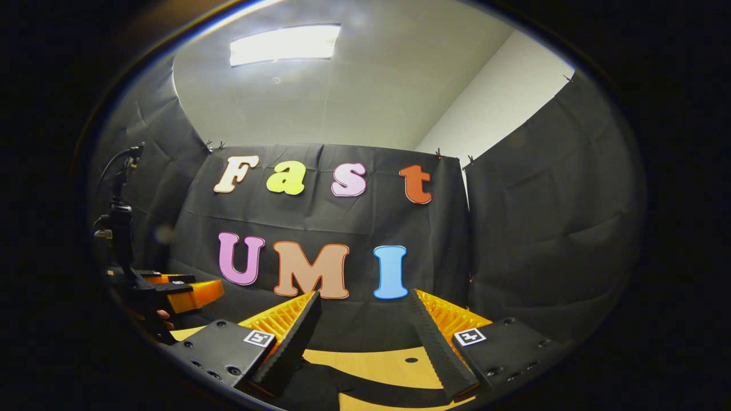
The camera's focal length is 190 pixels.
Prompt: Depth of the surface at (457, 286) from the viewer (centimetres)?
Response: 83.6 centimetres

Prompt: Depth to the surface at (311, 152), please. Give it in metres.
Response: 1.085 metres

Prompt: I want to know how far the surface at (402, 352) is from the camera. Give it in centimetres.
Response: 67.9 centimetres

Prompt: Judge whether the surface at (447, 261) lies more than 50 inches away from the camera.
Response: nope

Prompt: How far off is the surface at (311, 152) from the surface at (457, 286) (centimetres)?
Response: 122.0 centimetres

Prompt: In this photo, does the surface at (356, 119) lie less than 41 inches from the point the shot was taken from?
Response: nope

